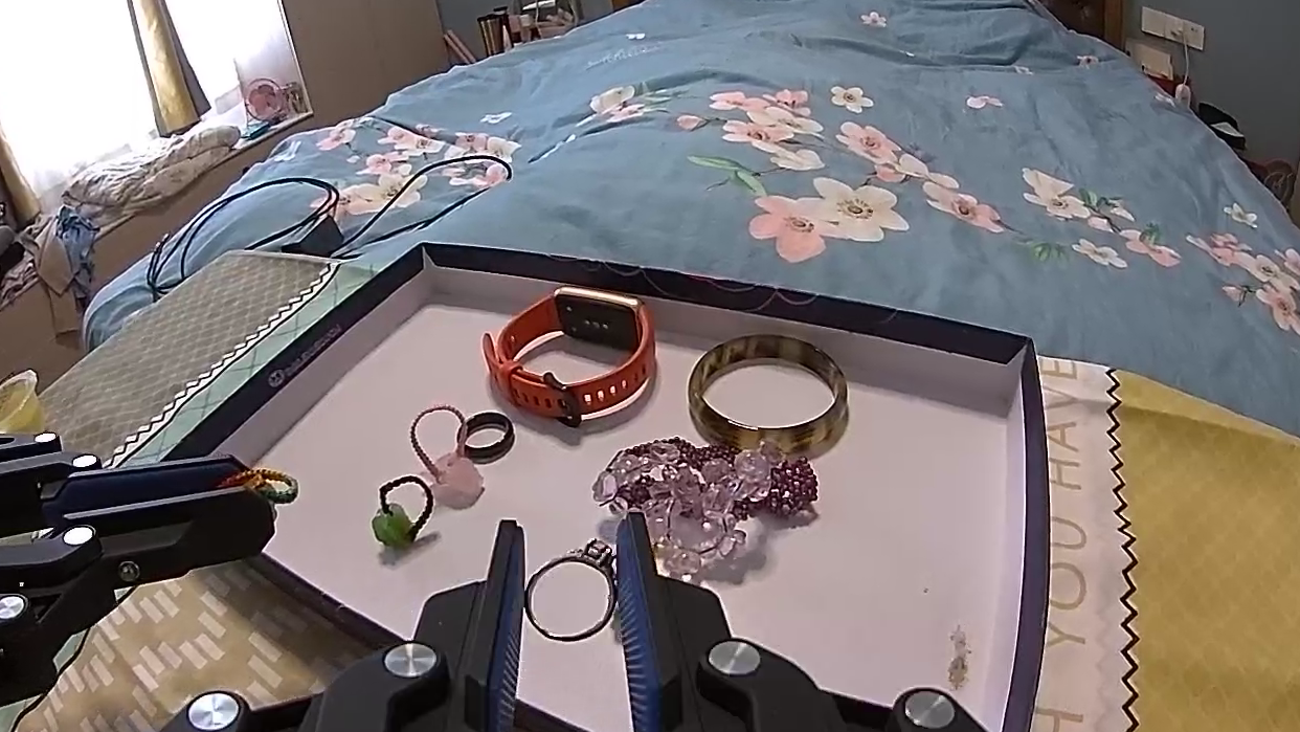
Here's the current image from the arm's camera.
Q: Does nudging the orange smartwatch toward the right edge of the picture mean closing in on the yellow cup sideways?
A: No.
Q: From the camera's view, which side of the yellow cup should I push, left or right, to slide it away from the orange smartwatch?
A: Right.
